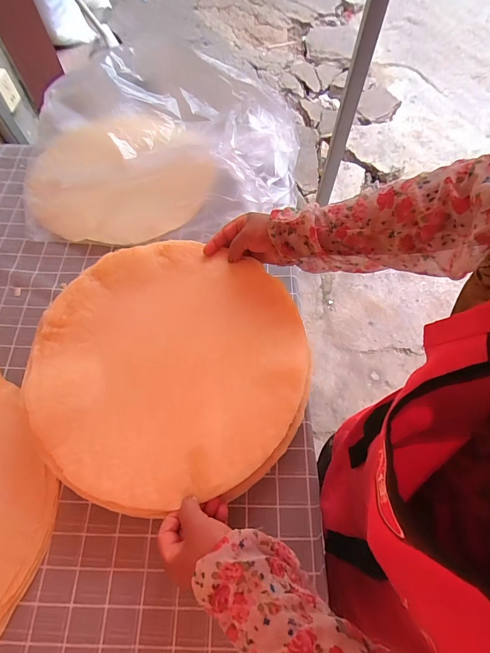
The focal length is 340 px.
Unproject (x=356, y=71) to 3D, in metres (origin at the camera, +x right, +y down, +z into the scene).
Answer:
(0.268, -0.611, 0.826)

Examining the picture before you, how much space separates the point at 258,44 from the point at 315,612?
2.658 meters

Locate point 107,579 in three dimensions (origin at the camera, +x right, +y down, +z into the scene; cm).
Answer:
(-16.0, 29.5, 40.2)

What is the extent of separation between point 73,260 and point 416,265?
0.545 meters

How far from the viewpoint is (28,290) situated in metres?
0.575

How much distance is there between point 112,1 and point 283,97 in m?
1.308

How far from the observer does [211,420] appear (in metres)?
0.431

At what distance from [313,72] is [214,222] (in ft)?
6.105

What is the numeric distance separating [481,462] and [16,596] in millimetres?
495

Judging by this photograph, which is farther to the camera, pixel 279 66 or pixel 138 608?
pixel 279 66

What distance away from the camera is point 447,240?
1.191 ft

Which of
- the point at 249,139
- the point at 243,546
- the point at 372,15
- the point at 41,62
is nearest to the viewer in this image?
the point at 243,546

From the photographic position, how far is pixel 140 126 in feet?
2.144

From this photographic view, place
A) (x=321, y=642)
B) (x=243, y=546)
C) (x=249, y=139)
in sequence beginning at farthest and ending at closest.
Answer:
(x=249, y=139) → (x=243, y=546) → (x=321, y=642)

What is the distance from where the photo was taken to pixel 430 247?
1.227 feet

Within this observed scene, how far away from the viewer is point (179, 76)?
2.137 ft

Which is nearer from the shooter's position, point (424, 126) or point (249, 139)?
point (249, 139)

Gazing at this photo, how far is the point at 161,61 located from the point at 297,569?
2.714 feet

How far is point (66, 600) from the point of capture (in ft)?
1.289

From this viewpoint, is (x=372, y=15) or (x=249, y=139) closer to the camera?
(x=249, y=139)

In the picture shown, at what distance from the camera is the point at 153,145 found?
2.148 ft

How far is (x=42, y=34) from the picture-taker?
121.7 cm

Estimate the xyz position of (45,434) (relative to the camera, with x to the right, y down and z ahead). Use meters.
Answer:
(-0.236, 0.128, 0.409)
